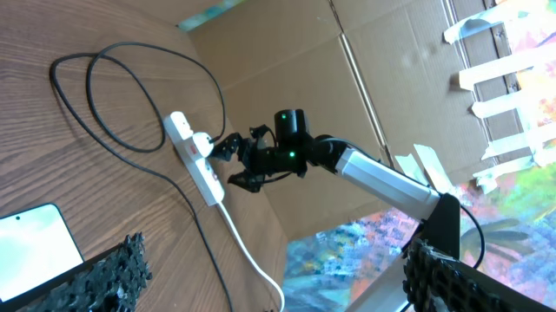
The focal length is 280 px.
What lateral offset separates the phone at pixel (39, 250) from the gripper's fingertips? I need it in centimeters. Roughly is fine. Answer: 22 centimeters to the left
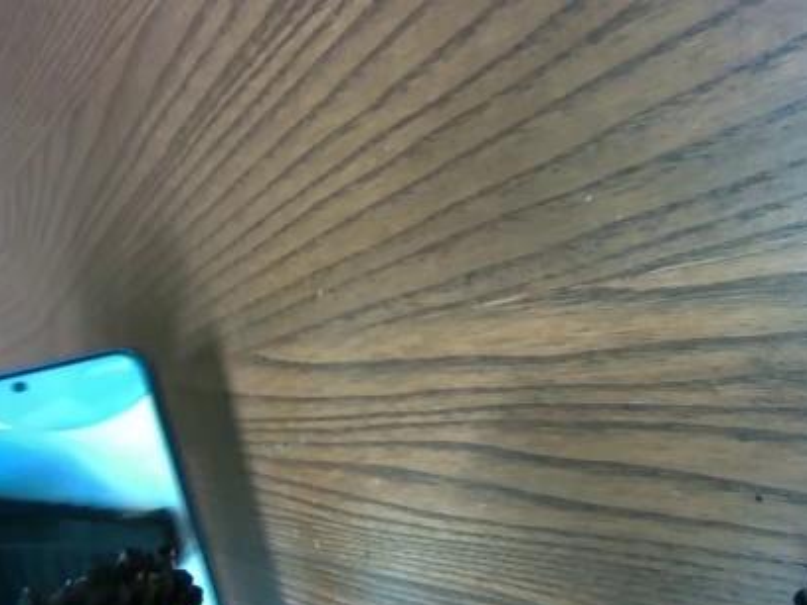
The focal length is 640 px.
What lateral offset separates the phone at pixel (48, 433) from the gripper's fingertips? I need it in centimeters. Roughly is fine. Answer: 14 centimeters to the left
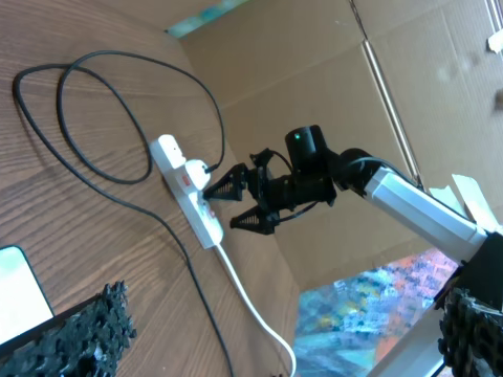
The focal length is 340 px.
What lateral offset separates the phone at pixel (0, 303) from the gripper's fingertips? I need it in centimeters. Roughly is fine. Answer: 22 centimeters to the left
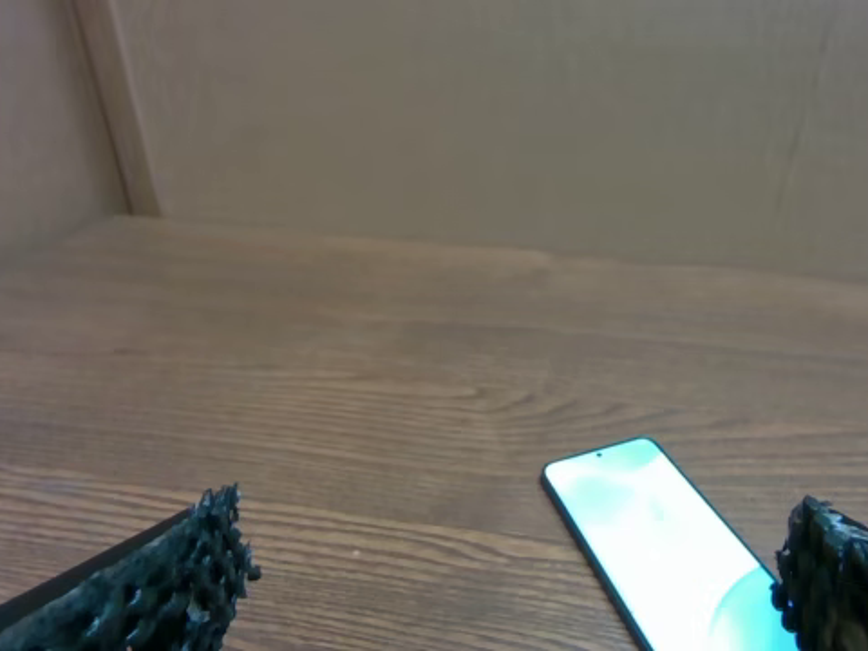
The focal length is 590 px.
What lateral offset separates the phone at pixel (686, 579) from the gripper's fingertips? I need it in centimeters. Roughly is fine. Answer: 8 centimeters to the right
